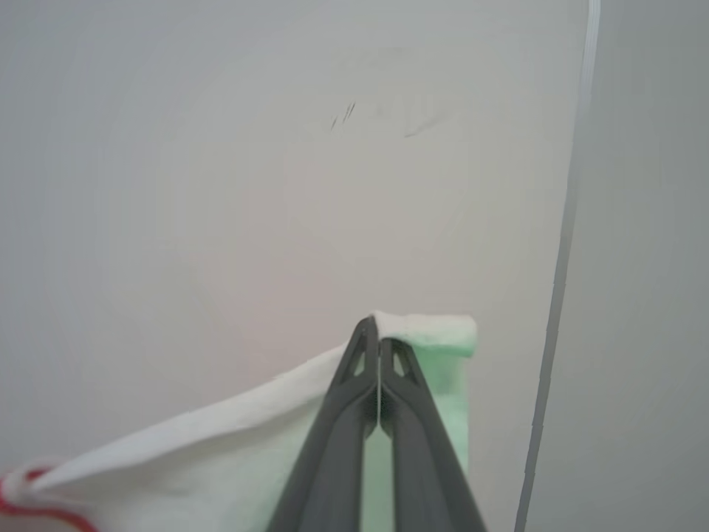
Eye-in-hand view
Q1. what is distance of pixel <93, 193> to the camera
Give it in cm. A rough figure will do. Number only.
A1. 42

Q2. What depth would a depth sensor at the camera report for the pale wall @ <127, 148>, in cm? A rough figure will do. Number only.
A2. 42

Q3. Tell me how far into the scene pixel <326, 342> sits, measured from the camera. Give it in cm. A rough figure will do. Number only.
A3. 42

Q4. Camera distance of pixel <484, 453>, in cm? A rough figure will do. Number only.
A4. 43

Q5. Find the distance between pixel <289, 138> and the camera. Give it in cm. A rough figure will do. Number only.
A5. 40

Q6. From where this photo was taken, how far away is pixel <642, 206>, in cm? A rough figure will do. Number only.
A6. 41

